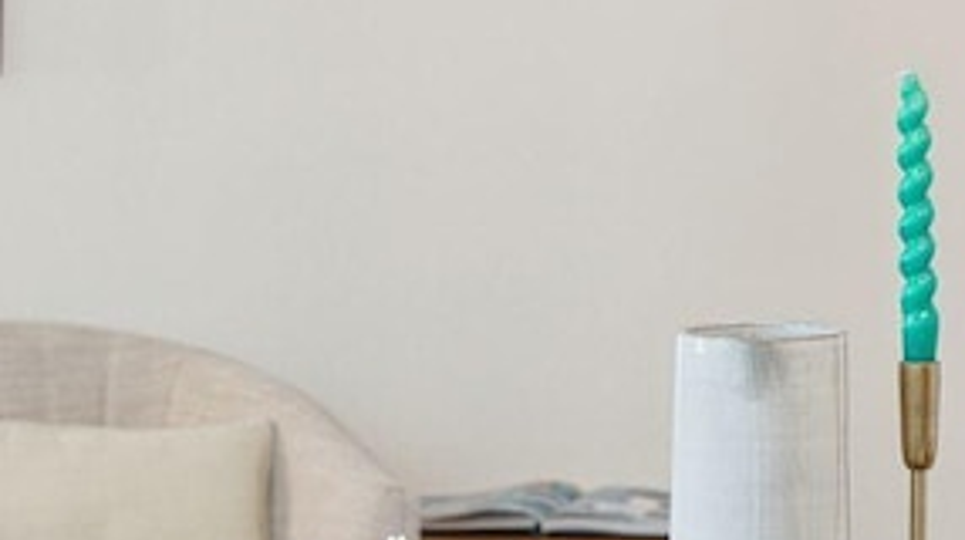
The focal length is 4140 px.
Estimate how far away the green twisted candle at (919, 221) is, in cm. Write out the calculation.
Edges: (912, 75), (921, 365)
True size ≈ 19.5 cm
Apparent size = √((921 − 912)² + (365 − 75)²) = 290 px
Depth = focal length × true size / apparent size = 4140 × 19.5 / 290 = 278.4 cm
